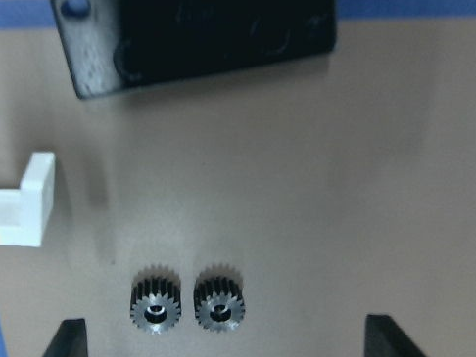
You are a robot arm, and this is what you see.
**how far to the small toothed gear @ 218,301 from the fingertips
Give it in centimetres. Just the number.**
3.1

